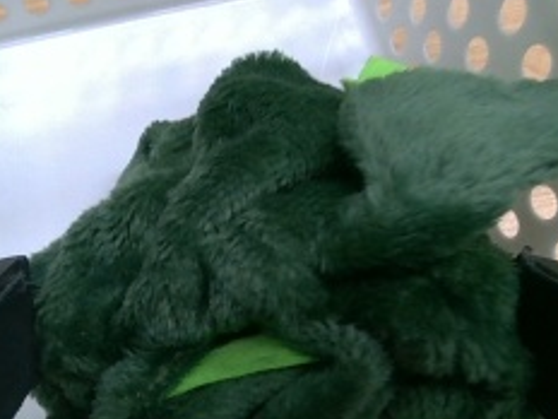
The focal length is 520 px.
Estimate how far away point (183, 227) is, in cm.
8.6
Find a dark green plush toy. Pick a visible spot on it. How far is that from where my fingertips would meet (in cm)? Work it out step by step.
Where the fingertips would meet: pixel (258, 283), depth ≈ 11.4 cm
Dark green plush toy: pixel (306, 309), depth ≈ 8.1 cm
Forward = object depth − fingertip depth = 8.1 − 11.4 = -3.3 cm
Right of the fingertips ≈ 0.5 cm
Down from the fingertips ≈ 0.2 cm
Total distance = √(forward² + right² + down²) = √((-3.3)² + 0.5² + 0.2²) = 3.3 cm
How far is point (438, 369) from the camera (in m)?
0.079
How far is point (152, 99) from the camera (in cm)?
17.9
